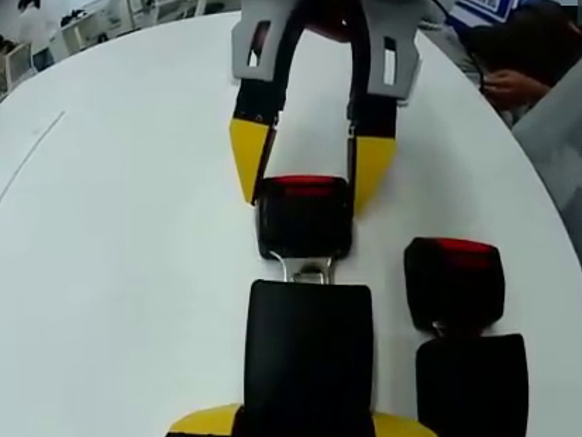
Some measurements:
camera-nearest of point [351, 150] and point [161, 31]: Point [351, 150].
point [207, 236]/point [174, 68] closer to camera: Point [207, 236].
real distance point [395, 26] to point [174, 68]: 30.1 cm.
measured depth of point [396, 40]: 13.7 cm.
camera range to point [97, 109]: 28.4 cm.
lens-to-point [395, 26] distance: 13.3 cm.
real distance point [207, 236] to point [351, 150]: 9.6 cm.
